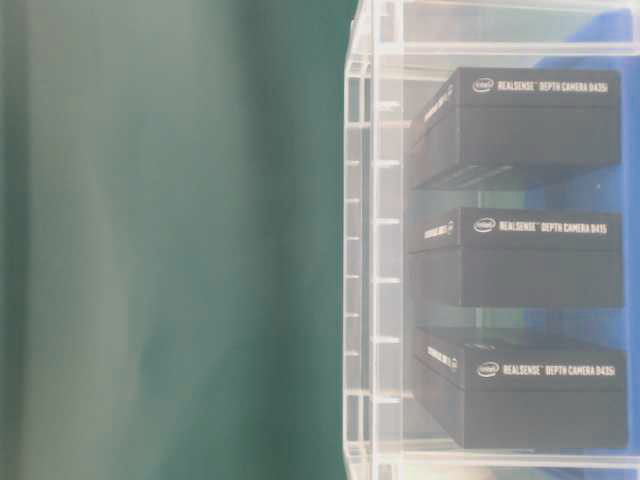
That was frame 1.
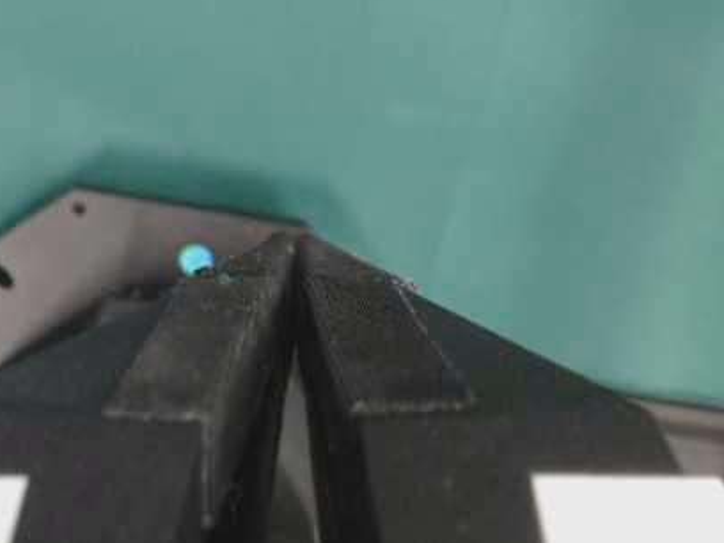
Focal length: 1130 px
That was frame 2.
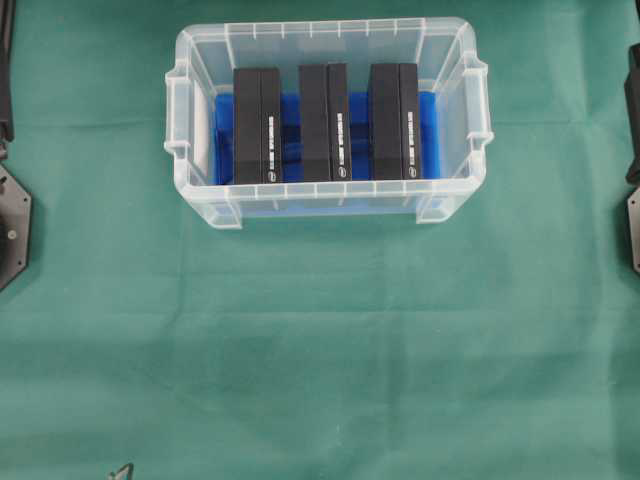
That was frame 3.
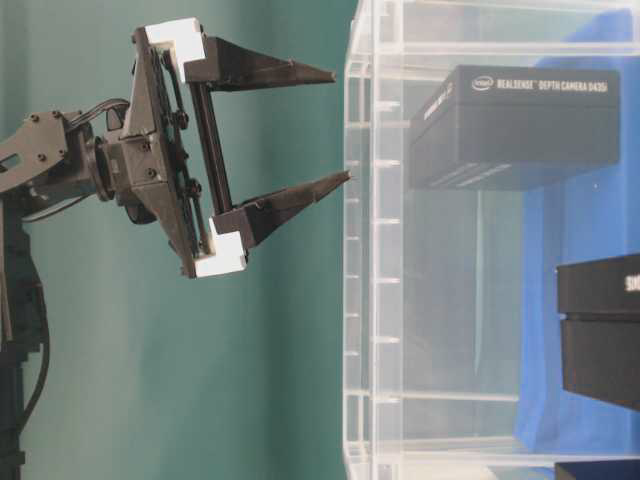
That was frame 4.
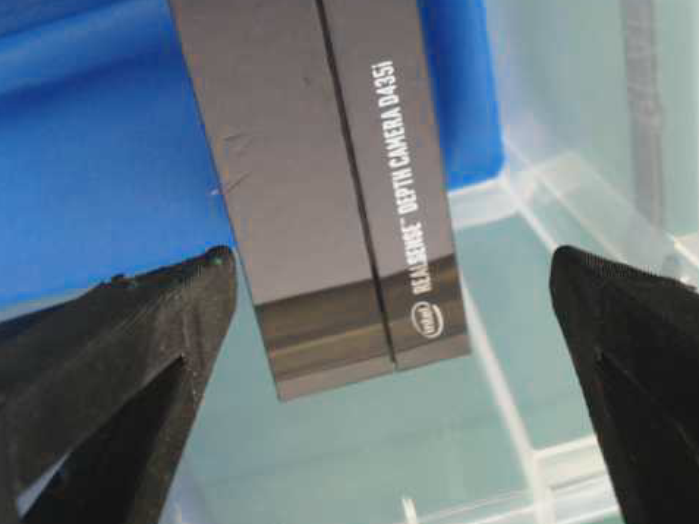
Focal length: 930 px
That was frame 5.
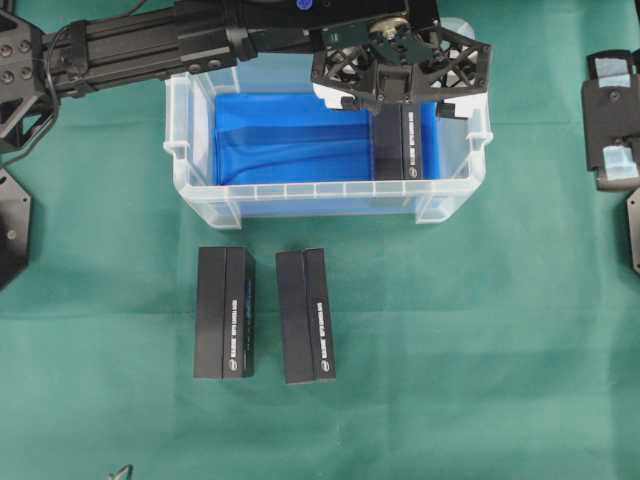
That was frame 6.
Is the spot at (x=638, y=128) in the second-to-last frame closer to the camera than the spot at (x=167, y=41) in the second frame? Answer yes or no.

yes

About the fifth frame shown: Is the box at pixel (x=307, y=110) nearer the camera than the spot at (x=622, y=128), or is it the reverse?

box at pixel (x=307, y=110)

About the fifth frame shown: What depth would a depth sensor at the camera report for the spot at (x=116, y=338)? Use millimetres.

121

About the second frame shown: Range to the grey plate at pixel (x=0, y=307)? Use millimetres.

419

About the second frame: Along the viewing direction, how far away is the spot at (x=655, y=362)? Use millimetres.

473

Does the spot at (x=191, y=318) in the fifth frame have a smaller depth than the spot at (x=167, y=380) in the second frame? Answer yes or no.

no

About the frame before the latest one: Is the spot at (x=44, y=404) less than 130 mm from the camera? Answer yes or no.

yes

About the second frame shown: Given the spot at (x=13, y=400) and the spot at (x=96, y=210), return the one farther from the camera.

spot at (x=96, y=210)

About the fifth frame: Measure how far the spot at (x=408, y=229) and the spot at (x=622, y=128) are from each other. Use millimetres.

63

